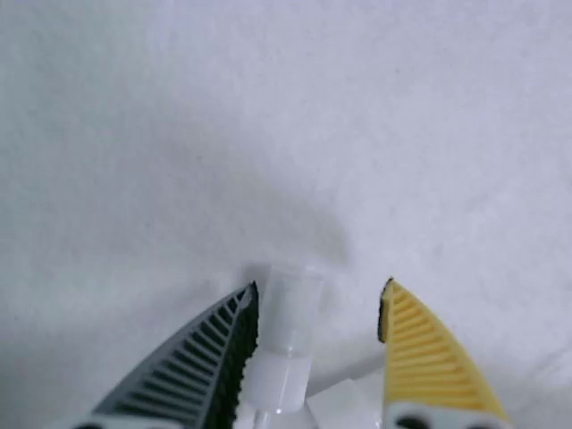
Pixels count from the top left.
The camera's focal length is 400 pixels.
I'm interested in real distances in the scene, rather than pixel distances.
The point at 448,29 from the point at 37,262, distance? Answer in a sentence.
The Euclidean distance from the point at 448,29 to the point at 37,262 measures 17.9cm.
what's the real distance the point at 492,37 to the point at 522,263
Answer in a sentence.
As the crow flies, the point at 492,37 to the point at 522,263 is 9.2cm.
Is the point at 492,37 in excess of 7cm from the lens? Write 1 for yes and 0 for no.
1
